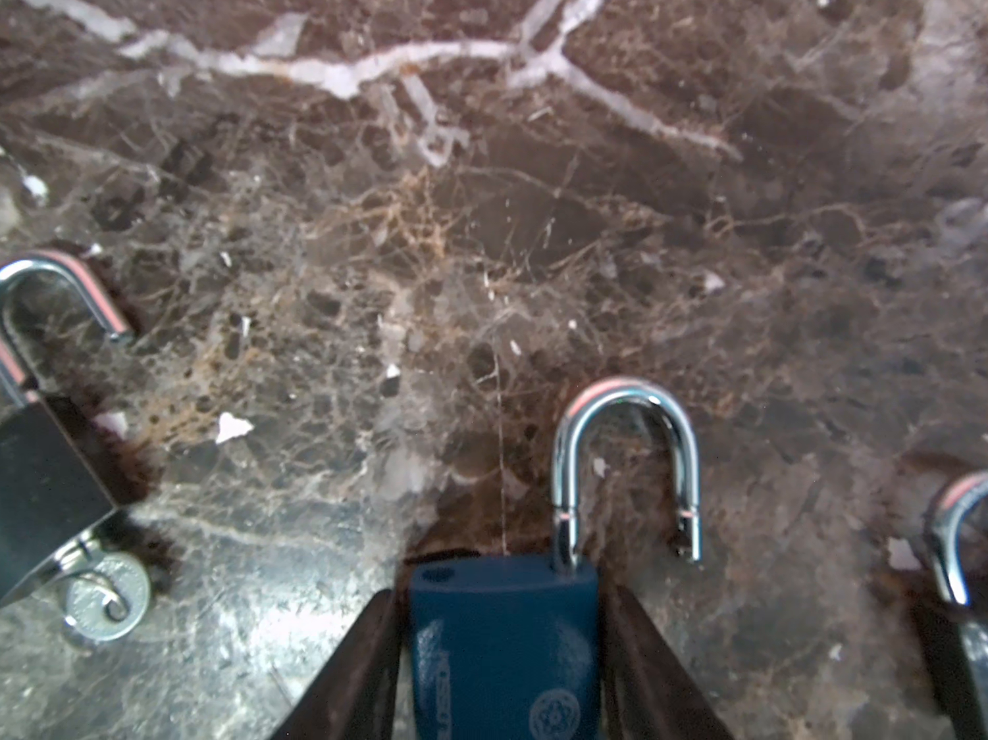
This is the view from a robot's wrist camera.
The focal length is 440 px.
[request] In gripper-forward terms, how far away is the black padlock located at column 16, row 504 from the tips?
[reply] Roughly 0.7cm.
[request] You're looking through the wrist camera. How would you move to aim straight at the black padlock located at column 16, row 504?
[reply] Left 9.6cm, up 2.3cm.
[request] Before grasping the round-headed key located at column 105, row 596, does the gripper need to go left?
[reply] Yes.
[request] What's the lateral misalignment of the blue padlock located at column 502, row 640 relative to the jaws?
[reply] Right 0.2cm.
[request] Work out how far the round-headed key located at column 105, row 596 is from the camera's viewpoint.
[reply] Roughly 9.4cm.
